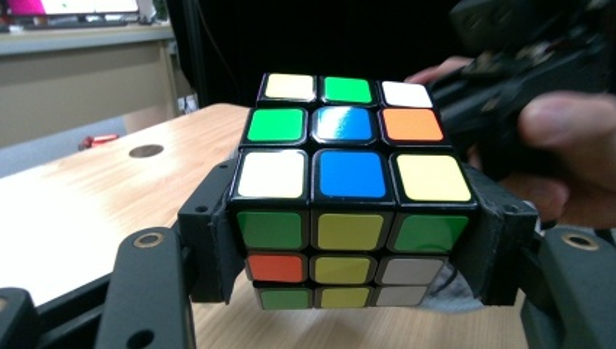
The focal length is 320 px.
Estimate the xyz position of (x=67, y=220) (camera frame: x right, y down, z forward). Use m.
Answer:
(-0.251, 0.048, 0.327)

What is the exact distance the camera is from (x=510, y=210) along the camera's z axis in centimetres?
7.3

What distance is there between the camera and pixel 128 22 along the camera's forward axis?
65.86 inches

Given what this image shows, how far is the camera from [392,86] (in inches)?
4.58

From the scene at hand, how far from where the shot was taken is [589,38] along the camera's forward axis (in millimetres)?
143

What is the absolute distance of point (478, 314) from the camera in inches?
9.11

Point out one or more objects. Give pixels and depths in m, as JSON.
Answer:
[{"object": "scrambled puzzle cube", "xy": [349, 198], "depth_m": 0.077}]

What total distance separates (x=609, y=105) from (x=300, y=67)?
1.268 meters

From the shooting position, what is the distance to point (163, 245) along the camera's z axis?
2.72 inches

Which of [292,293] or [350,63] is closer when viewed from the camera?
[292,293]

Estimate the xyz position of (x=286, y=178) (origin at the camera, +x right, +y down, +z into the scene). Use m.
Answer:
(-0.005, 0.001, 0.081)

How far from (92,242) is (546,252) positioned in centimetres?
34.8

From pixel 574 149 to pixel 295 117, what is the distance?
12.6 cm

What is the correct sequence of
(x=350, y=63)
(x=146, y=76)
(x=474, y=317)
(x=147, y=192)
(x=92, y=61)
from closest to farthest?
(x=474, y=317) → (x=147, y=192) → (x=350, y=63) → (x=92, y=61) → (x=146, y=76)

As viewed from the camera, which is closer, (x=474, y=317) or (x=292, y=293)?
(x=292, y=293)

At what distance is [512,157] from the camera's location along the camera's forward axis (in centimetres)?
15.2

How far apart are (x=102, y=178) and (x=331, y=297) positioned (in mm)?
403

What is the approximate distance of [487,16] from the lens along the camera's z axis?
161 mm
